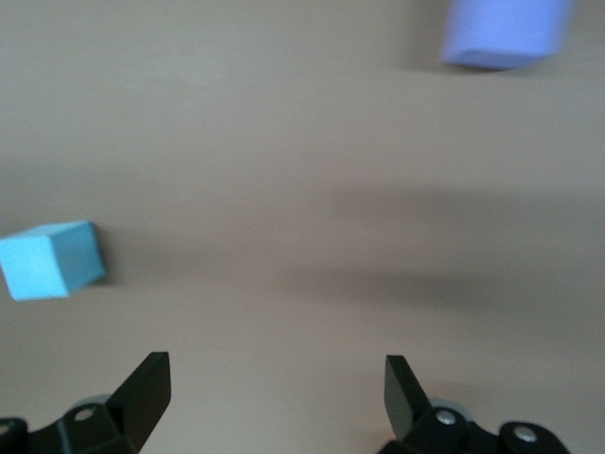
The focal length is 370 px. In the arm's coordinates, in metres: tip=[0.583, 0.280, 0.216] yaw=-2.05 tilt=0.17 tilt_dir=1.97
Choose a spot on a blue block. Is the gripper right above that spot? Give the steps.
Blue block: at (52, 260)
Spot straight below the gripper: (314, 235)
Offset right in the picture: about -0.246 m
Offset up in the picture: about -0.014 m
Picture right, in the arm's axes = (cos(yaw), sin(yaw)) = (cos(-2.05), sin(-2.05)) = (-0.461, -0.887)
Picture up, in the arm's axes = (-sin(yaw), cos(yaw)) = (0.887, -0.461)
Move = offset right * picture right + offset up * picture up = -0.246 * (-0.461, -0.887) + (-0.014) * (0.887, -0.461) = (0.101, 0.225) m
New position = tip + move = (0.583, 0.280) + (0.101, 0.225) = (0.684, 0.505) m
Distance to move = sqrt(0.101^2 + 0.225^2) = 0.247 m
Lined up (within 0.02 m)? 0.247 >= 0.02, so no
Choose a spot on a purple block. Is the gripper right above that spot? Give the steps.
Purple block: at (506, 33)
Spot straight below the gripper: (314, 235)
Offset right in the picture: about 0.141 m
Offset up in the picture: about 0.168 m
Picture right, in the arm's axes = (cos(yaw), sin(yaw)) = (cos(-2.05), sin(-2.05)) = (-0.461, -0.887)
Picture up, in the arm's axes = (-sin(yaw), cos(yaw)) = (0.887, -0.461)
Move = offset right * picture right + offset up * picture up = 0.141 * (-0.461, -0.887) + 0.168 * (0.887, -0.461) = (0.084, -0.203) m
New position = tip + move = (0.583, 0.280) + (0.084, -0.203) = (0.667, 0.077) m
Distance to move = sqrt(0.084^2 + (-0.203)^2) = 0.220 m
Lined up (within 0.02 m)? 0.220 >= 0.02, so no
